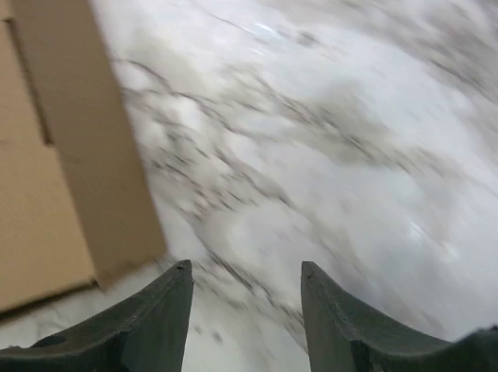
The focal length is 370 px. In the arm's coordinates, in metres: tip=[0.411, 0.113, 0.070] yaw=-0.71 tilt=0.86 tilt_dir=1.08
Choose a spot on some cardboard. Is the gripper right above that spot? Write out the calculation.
Cardboard: pixel (55, 216)
Spot straight below the gripper: (274, 253)
Error right in the picture ≈ -0.086 m
Error up in the picture ≈ 0.023 m
Picture right, in the arm's axes = (cos(yaw), sin(yaw)) = (cos(-0.71), sin(-0.71)) = (0.758, -0.652)
Picture up, in the arm's axes = (-sin(yaw), cos(yaw)) = (0.652, 0.758)
Move = error right × picture right + error up × picture up = -0.086 × (0.758, -0.652) + 0.023 × (0.652, 0.758) = (-0.050, 0.074) m
New position = tip + move = (0.411, 0.113) + (-0.050, 0.074) = (0.361, 0.187) m
Distance to move = √((-0.050)² + 0.074²) = 0.089 m
Lined up (within 0.02 m)? 0.089 ≥ 0.02, so no
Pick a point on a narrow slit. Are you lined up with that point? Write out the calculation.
Narrow slit: pixel (11, 26)
Spot straight below the gripper: (274, 253)
Error right in the picture ≈ -0.105 m
Error up in the picture ≈ 0.109 m
Picture right, in the arm's axes = (cos(yaw), sin(yaw)) = (cos(-0.71), sin(-0.71)) = (0.758, -0.652)
Picture up, in the arm's axes = (-sin(yaw), cos(yaw)) = (0.652, 0.758)
Move = error right × picture right + error up × picture up = -0.105 × (0.758, -0.652) + 0.109 × (0.652, 0.758) = (-0.009, 0.151) m
New position = tip + move = (0.411, 0.113) + (-0.009, 0.151) = (0.402, 0.264) m
Distance to move = √((-0.009)² + 0.151²) = 0.151 m
Lined up (within 0.02 m)? 0.151 ≥ 0.02, so no
